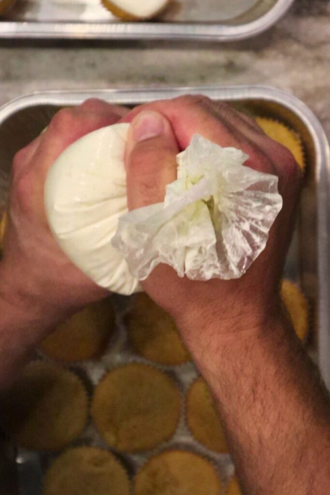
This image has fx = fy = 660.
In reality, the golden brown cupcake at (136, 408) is sixty-four millimetres wide.
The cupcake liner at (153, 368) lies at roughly four hundred seventy-seven millimetres from the camera.
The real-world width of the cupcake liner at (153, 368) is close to seventy-one millimetres.
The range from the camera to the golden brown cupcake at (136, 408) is four hundred seventy-one millimetres.
